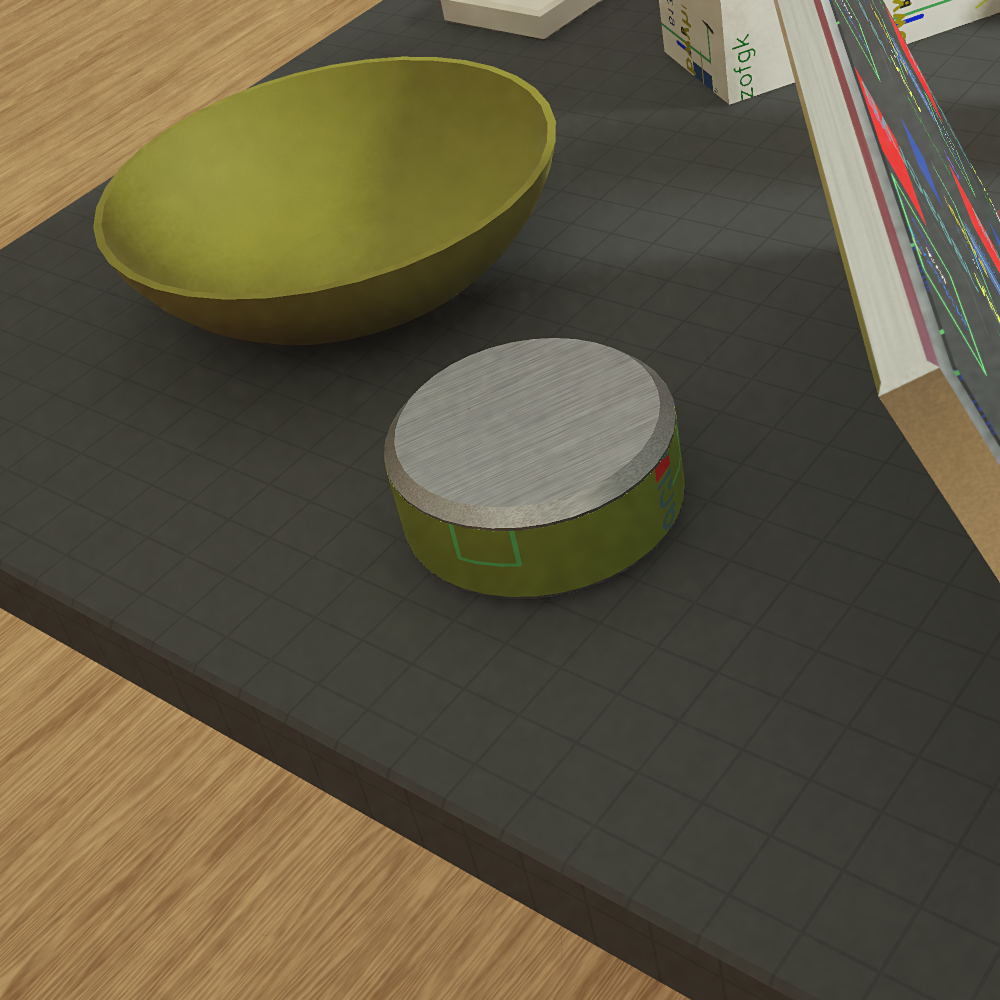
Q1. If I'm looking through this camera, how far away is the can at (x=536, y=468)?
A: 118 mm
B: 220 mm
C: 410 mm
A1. C

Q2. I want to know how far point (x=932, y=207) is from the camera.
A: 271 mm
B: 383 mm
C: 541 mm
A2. A

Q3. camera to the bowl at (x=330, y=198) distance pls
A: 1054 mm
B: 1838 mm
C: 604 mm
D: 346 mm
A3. C

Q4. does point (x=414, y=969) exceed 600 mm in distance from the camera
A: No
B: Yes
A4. B

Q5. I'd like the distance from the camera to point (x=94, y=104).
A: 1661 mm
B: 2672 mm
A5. B

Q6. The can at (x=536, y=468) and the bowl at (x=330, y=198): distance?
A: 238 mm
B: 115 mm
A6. A

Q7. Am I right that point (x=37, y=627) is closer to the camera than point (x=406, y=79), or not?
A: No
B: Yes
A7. B

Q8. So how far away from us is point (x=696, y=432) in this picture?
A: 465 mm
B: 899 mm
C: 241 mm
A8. A

